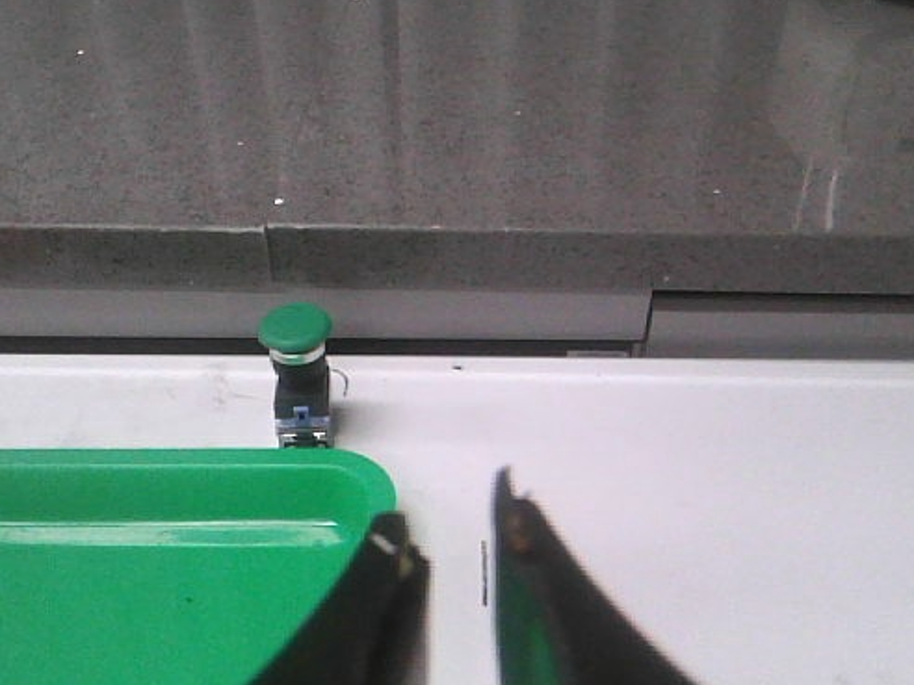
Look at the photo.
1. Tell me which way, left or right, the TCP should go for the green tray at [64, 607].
Pretty sure it's left.
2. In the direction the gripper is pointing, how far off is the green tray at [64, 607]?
0.244m in the pointing direction.
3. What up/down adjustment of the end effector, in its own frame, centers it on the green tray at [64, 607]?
You'd move 0.193m down.
